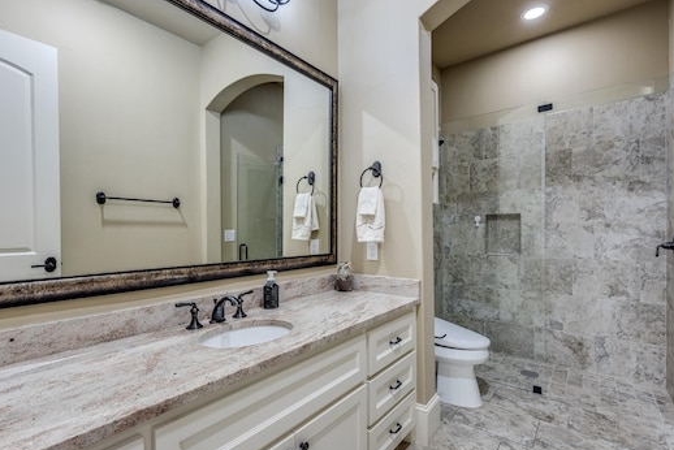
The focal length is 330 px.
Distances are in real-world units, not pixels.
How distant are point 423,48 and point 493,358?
8.23 ft

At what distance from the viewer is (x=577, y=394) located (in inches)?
87.8

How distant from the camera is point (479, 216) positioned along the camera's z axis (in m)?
3.00

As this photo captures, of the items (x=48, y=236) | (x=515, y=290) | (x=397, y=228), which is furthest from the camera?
(x=515, y=290)

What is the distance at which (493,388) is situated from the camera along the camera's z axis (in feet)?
7.64

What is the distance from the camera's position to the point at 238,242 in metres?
1.51

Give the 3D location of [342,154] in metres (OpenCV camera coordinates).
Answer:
(0.03, -0.44, 2.06)

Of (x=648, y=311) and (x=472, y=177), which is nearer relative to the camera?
(x=648, y=311)

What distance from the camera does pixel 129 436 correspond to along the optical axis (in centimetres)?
66

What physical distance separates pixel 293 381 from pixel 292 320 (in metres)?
0.33

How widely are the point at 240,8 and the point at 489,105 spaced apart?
93.0 inches

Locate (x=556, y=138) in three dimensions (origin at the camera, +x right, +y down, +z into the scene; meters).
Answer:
(1.76, -0.69, 2.69)

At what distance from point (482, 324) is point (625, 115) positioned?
1.95 metres

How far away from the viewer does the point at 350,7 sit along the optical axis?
2.07m

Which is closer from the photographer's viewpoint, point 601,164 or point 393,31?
point 393,31

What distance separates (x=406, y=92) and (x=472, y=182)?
1.55m

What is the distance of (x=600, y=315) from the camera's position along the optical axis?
8.23 ft

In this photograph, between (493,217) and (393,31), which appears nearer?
(393,31)

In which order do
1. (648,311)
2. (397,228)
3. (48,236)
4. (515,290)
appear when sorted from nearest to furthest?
(48,236) < (397,228) < (648,311) < (515,290)

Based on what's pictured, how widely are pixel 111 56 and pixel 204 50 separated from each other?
1.22 ft

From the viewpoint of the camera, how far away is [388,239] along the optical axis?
187cm

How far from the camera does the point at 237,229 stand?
1514 mm

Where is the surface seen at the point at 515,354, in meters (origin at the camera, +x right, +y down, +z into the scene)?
(1.55, 1.13, 2.85)
